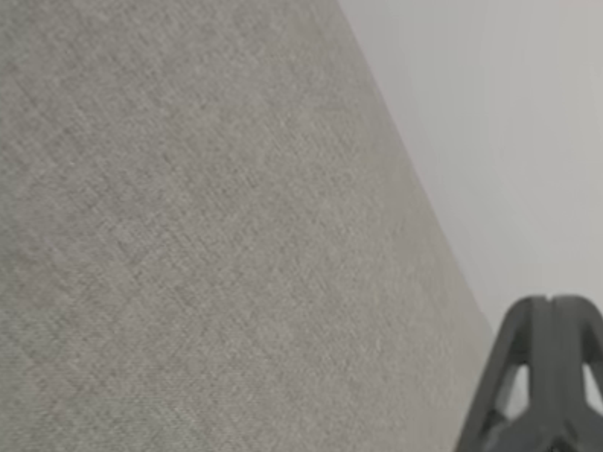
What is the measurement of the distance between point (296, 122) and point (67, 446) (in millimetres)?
168

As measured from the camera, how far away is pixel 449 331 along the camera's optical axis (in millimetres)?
431

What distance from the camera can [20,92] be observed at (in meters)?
0.218

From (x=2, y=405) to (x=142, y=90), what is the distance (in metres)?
0.103

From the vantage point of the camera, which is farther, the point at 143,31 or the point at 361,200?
the point at 361,200

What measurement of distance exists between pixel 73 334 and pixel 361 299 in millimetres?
149

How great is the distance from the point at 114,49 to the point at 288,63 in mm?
105

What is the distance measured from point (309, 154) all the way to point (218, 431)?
0.431 feet

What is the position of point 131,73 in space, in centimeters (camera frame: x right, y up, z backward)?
(-4.9, 4.6, -25.4)

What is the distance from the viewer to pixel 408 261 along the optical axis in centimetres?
40.3

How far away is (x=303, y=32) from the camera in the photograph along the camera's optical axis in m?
0.365

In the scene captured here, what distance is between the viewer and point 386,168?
411mm

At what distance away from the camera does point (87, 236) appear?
22.3 cm

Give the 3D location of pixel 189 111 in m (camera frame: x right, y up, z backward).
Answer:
(-0.035, 0.038, -0.271)

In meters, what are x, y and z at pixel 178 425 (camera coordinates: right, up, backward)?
(-0.032, -0.056, -0.233)

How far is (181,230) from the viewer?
0.253m

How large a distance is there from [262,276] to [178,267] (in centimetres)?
4.0

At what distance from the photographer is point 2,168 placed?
0.208 meters

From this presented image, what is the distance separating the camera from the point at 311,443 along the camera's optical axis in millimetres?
279
